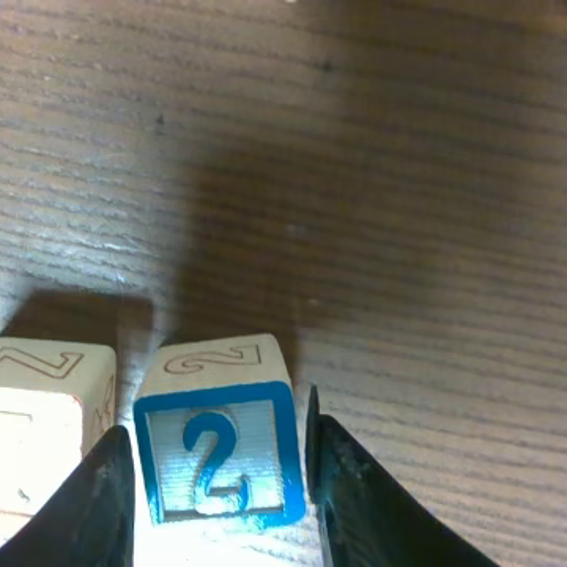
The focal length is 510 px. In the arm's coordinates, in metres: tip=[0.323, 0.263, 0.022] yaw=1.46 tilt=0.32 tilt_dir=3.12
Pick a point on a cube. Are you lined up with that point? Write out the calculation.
Cube: pixel (213, 411)
Spot straight below the gripper: (209, 468)
Offset right in the picture ~ 0.001 m
Offset up in the picture ~ 0.011 m
Picture right, in the arm's axes = (cos(yaw), sin(yaw)) = (cos(1.46), sin(1.46)) = (0.111, 0.994)
Picture up, in the arm's axes = (-sin(yaw), cos(yaw)) = (-0.994, 0.111)
Move = offset right * picture right + offset up * picture up = 0.001 * (0.111, 0.994) + 0.011 * (-0.994, 0.111) = (-0.011, 0.002) m
New position = tip + move = (0.323, 0.263) + (-0.011, 0.002) = (0.312, 0.265) m
Distance to move = sqrt((-0.011)**2 + 0.002**2) = 0.011 m
Lined up (within 0.02 m)? 0.011 < 0.02, so yes
